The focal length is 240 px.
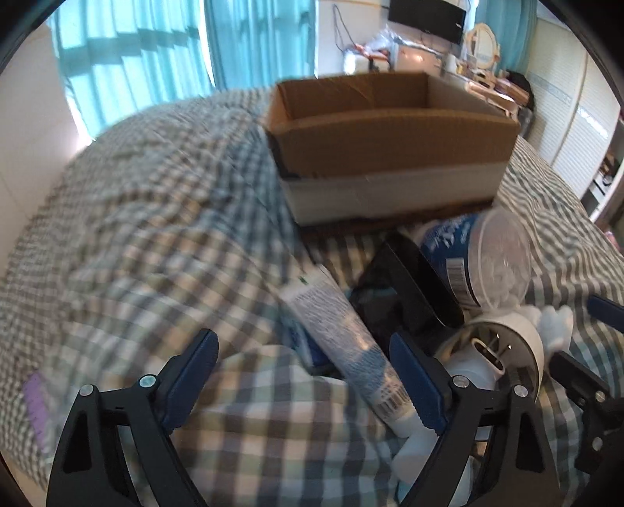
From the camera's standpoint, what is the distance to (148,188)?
185 millimetres

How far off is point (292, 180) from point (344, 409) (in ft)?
0.473

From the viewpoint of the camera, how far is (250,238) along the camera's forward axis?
21.0cm

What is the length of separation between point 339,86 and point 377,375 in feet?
1.051

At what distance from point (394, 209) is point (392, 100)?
20.3 cm

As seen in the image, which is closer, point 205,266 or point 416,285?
point 416,285

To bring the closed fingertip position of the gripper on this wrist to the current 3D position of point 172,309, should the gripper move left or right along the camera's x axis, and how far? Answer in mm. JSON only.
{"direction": "left", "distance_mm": 73}

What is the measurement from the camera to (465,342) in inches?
4.56

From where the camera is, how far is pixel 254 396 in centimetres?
9.2

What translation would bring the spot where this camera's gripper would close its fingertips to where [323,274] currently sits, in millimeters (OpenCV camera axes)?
(12, -31, 10)

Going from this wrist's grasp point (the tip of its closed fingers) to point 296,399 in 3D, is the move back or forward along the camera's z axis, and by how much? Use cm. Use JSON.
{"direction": "back", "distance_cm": 3.9}

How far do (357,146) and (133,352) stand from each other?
0.176m

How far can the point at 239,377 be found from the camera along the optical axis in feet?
0.335

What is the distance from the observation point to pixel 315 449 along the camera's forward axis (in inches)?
3.25

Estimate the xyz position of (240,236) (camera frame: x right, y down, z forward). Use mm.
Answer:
(-56, -29, 209)

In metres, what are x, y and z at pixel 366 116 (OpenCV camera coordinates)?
(0.039, -0.095, 0.124)

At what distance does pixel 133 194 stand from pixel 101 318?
133 mm

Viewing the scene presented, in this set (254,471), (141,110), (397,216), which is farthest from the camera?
(141,110)

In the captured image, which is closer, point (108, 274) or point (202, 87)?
point (108, 274)

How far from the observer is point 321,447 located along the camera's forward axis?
0.083 meters

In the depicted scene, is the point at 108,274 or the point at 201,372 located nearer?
the point at 201,372

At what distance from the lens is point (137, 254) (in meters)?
0.142

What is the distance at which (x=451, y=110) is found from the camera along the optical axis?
20.7 cm

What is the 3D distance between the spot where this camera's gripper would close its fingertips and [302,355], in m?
0.016

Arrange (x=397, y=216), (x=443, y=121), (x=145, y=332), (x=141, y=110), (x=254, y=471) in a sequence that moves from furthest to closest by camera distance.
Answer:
(x=141, y=110) > (x=397, y=216) > (x=443, y=121) > (x=145, y=332) > (x=254, y=471)

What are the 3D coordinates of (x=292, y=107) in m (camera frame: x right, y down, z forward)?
(-0.014, -0.210, 0.265)

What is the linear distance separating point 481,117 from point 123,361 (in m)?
0.275
